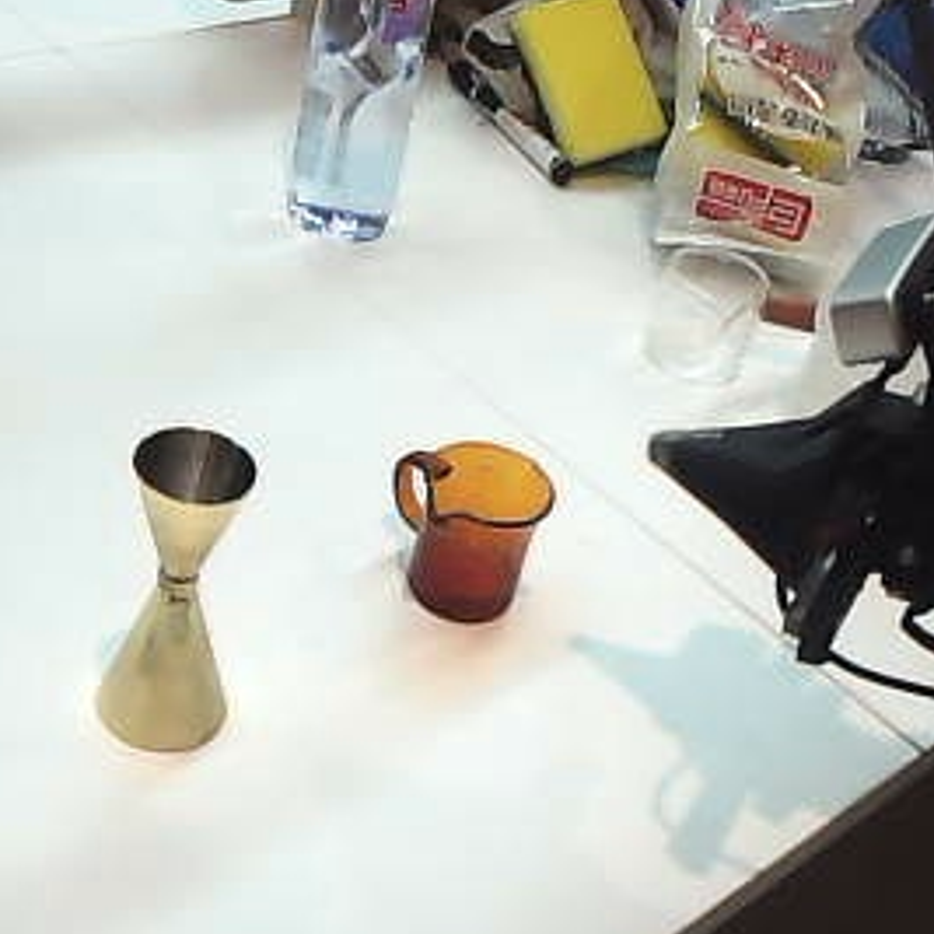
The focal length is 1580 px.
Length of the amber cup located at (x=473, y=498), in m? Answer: Roughly 0.080m.
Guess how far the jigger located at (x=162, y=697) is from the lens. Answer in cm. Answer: Around 61.8cm.
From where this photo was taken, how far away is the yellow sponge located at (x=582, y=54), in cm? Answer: 103.3cm.
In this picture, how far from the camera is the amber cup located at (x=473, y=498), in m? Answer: The camera is 0.694m from the amber cup located at (x=473, y=498).
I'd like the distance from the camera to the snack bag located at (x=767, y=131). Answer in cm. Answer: 98.2cm or so.
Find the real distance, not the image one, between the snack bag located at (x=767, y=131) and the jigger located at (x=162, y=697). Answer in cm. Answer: 58.1cm
